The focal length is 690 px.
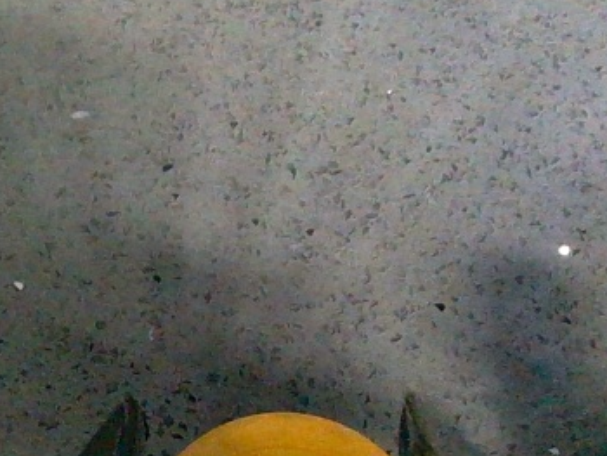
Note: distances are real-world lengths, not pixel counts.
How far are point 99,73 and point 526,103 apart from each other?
0.431 ft

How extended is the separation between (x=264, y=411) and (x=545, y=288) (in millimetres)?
83

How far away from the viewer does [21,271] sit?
0.570 ft

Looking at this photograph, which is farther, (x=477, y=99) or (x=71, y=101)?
(x=477, y=99)

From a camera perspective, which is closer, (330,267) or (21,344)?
(21,344)

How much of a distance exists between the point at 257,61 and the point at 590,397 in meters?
0.13

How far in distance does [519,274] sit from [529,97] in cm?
6.3

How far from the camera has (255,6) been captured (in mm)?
230

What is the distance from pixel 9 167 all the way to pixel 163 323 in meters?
0.07

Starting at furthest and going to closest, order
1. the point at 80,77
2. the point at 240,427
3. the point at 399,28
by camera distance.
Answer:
the point at 399,28, the point at 80,77, the point at 240,427

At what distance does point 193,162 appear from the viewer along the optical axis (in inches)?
7.72

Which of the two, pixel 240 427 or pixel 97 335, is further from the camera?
pixel 97 335

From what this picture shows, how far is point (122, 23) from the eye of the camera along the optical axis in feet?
0.72

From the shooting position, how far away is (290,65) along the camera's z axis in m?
0.22

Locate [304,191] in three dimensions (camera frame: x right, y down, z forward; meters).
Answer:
(0.000, -0.010, 0.198)

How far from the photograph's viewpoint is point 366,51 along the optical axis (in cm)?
22.8

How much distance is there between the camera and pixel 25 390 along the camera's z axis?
0.519 ft

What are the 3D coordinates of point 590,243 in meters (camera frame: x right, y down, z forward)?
(0.078, 0.005, 0.204)

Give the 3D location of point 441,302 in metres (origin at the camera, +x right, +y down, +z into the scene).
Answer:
(0.035, 0.020, 0.187)

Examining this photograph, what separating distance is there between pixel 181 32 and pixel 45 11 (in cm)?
4.5

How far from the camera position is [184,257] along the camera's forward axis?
182mm

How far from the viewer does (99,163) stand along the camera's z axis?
0.19 meters

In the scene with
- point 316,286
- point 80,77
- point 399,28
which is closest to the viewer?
point 316,286
